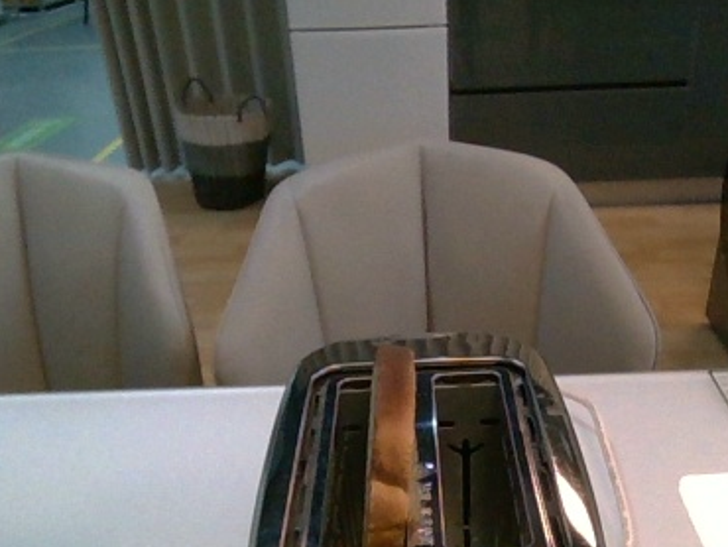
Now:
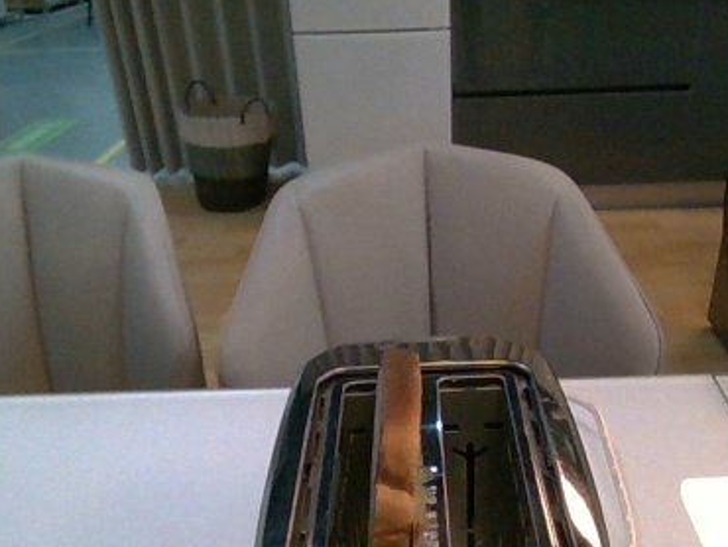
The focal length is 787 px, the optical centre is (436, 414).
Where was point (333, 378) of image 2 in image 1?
[328, 375]
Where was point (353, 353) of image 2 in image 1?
[349, 349]
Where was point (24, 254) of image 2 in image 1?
[20, 253]
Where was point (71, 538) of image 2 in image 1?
[68, 536]
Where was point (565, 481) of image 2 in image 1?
[560, 477]
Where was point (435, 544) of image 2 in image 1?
[430, 540]
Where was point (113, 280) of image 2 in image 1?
[109, 278]
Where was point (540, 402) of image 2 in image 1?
[535, 398]
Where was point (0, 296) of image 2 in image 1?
out of view
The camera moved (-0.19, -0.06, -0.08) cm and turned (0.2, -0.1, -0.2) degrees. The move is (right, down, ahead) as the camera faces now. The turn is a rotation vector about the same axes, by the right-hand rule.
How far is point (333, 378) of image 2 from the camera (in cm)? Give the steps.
Same point in image 1: (328, 375)
Lens distortion: small
Without the rotation = (328, 375) rotated by (-0.2, 0.1, 0.2) degrees = (330, 377)
Shift in x = 330 - 333 = -3 px, too small to triangulate
Depth: about 44.6 cm
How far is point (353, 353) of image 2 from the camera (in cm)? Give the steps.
Same point in image 1: (349, 349)
Lens distortion: small
Without the rotation = (349, 349) rotated by (-0.2, 0.1, 0.2) degrees = (351, 351)
Shift in x = 351 - 353 = -2 px, too small to triangulate
Depth: about 46.5 cm
